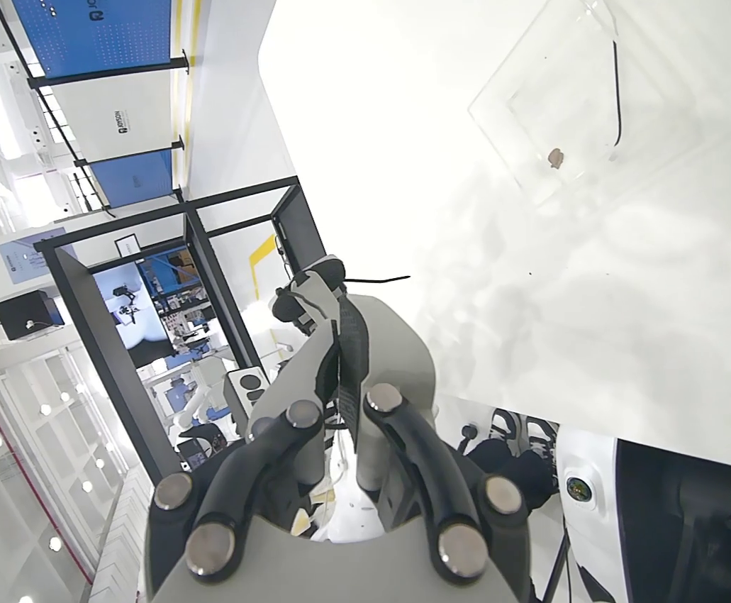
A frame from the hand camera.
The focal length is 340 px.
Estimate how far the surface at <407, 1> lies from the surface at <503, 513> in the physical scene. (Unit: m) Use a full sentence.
As the crow flies, the surface at <503, 513> to the surface at <407, 1> is 0.399 m.
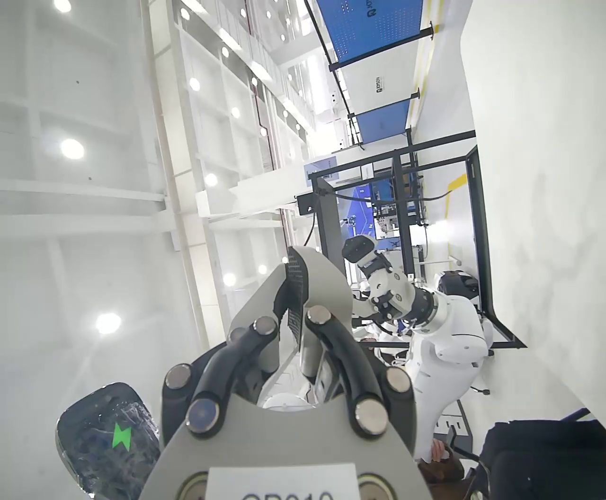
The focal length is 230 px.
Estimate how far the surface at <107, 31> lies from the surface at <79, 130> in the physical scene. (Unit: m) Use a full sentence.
As the crow flies, the surface at <79, 130> to the surface at <107, 31> is 1.386 m.
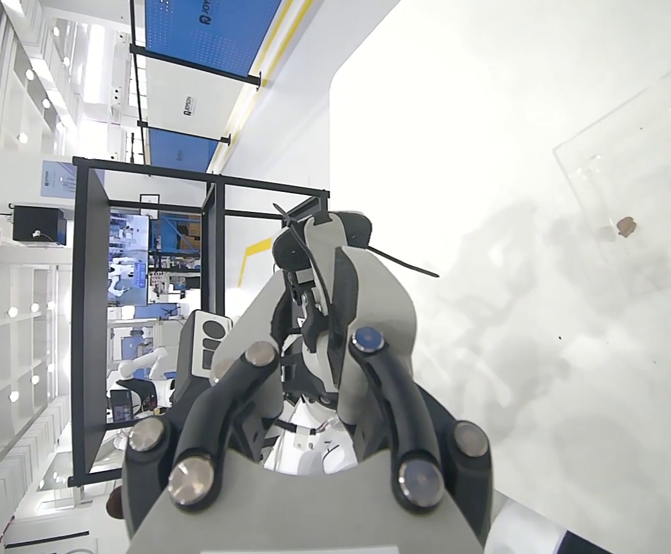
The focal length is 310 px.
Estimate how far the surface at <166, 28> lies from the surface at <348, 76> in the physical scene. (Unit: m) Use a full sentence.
As the crow flies, the surface at <348, 76> to the surface at <166, 28> is 2.945 m.
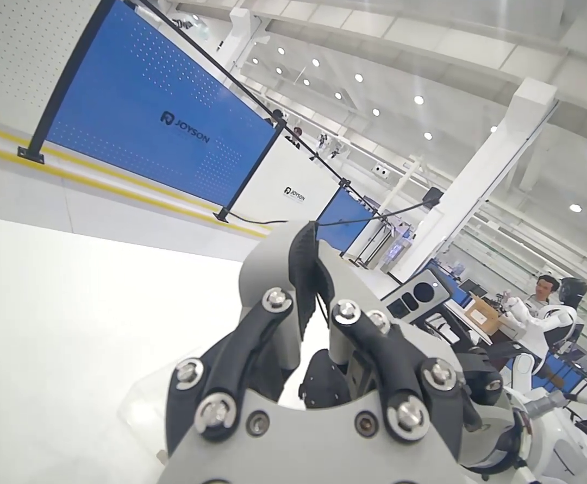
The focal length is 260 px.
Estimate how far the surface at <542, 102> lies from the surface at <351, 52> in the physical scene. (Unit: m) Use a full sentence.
As the crow flies, the surface at <351, 52> to the surface at <542, 102> is 3.609 m.
